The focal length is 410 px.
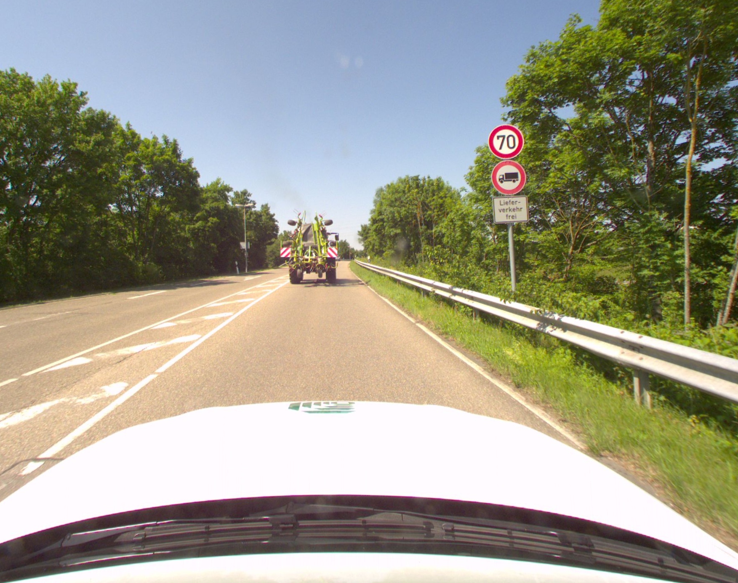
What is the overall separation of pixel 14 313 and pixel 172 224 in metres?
24.4

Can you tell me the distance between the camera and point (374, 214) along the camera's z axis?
142ft

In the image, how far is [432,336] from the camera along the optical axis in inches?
290

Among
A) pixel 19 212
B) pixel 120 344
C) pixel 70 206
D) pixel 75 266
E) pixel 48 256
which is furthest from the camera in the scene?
pixel 75 266

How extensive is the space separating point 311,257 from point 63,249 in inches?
571

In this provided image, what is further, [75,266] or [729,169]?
[75,266]

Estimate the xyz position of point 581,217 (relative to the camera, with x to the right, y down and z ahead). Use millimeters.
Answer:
(8632, -3119, 18074)

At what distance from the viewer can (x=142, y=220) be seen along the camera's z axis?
2887 cm

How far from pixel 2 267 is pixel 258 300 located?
13.4 meters

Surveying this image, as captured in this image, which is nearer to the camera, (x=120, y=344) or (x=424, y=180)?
(x=120, y=344)

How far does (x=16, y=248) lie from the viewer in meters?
17.3

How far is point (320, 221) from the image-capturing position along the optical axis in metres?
18.1

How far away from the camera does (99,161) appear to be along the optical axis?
1869 cm

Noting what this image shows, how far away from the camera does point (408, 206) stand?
36097mm

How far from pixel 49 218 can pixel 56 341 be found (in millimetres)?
18607

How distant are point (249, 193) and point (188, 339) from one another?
5584cm

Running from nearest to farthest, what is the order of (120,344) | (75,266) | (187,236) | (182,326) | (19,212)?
(120,344), (182,326), (19,212), (75,266), (187,236)

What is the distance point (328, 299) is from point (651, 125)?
10554 millimetres

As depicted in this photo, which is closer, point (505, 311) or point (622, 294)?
point (505, 311)

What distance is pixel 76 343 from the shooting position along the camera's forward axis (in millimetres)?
6736

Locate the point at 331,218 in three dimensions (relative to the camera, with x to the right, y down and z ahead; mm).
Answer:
(-1820, -3272, 18228)

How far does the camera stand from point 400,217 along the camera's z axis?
3636 cm

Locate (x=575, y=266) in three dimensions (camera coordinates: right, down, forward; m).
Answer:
(9.49, -1.25, 20.67)
